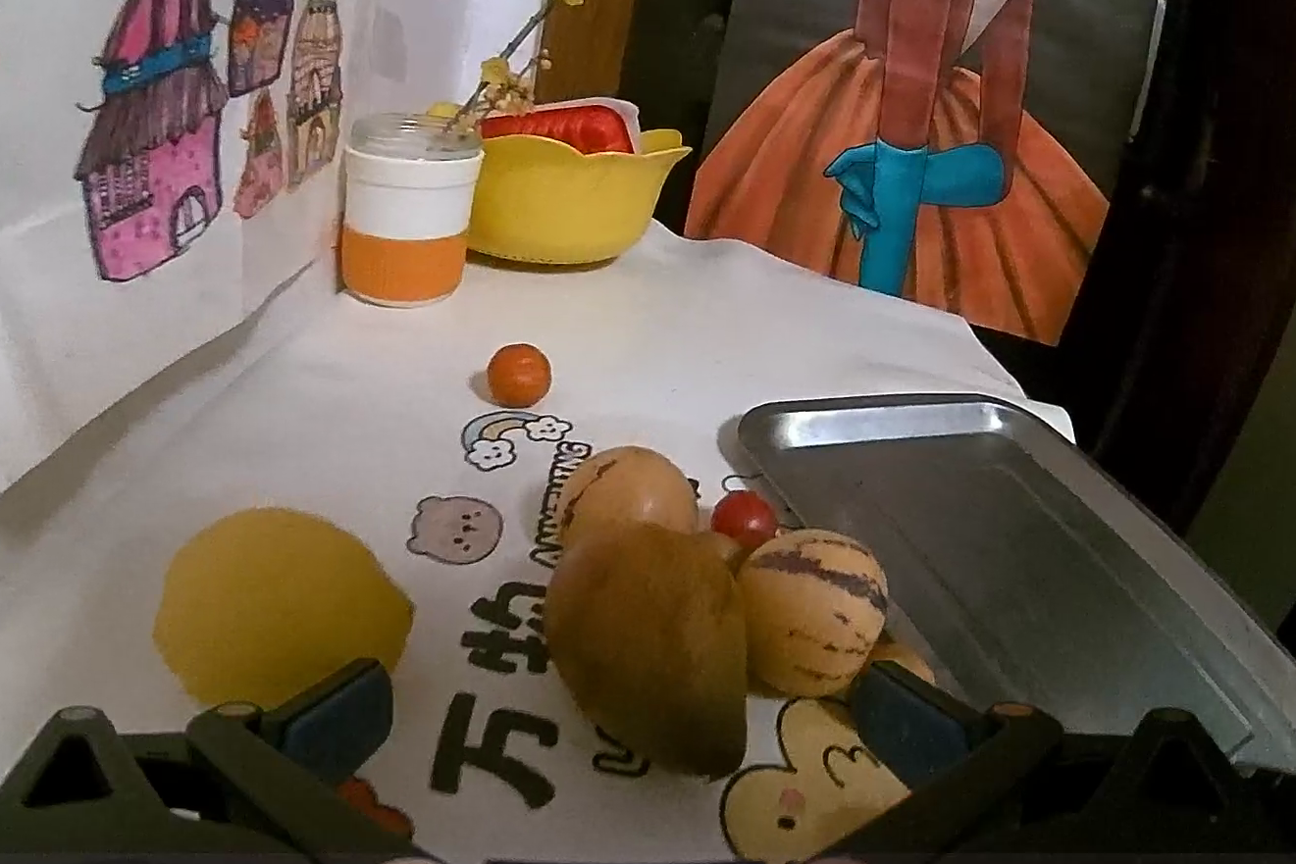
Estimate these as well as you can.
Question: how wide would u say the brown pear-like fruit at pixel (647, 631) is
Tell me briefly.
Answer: The breadth of the brown pear-like fruit at pixel (647, 631) is about 0.049 m.

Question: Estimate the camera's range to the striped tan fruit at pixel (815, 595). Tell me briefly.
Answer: The striped tan fruit at pixel (815, 595) is at a depth of 0.189 m.

